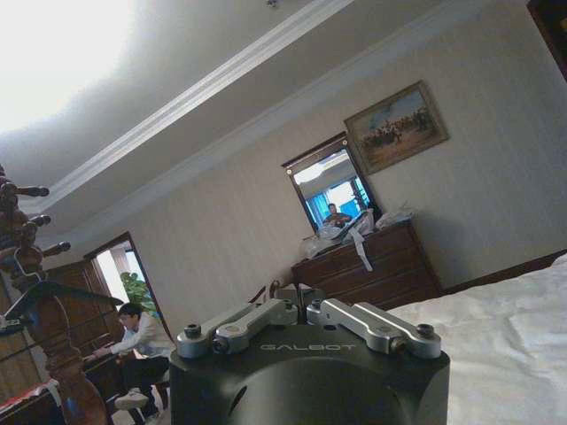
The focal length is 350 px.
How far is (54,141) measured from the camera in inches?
111.16

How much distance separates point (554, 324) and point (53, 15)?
96.02 inches

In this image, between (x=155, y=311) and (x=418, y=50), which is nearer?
(x=418, y=50)

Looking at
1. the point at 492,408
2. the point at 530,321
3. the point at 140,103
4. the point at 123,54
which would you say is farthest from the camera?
the point at 140,103

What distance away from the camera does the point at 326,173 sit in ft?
11.924

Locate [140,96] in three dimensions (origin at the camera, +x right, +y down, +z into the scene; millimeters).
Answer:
(-1109, -940, 2759)

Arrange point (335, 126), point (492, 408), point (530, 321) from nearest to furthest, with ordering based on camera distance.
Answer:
point (492, 408) → point (530, 321) → point (335, 126)

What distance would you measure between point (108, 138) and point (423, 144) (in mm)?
2962

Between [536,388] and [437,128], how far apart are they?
9.626 ft

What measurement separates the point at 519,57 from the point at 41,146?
4133 mm

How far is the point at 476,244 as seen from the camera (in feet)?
10.600

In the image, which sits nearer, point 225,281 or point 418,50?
point 418,50

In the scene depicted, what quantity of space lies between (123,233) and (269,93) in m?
2.814

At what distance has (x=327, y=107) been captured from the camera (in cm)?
361.0

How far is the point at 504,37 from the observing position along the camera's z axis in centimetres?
302.8

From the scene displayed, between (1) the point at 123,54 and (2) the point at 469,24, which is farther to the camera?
(2) the point at 469,24

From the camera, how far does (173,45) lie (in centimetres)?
233.0

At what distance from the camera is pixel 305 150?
12.229ft

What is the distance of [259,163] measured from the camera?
3.927 metres

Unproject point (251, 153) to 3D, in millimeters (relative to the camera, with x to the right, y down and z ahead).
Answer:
(-318, -691, 3947)

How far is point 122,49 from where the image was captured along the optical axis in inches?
85.48

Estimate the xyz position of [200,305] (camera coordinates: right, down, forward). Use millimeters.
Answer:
(-990, 1157, 4372)

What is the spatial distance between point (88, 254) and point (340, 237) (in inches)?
147.88
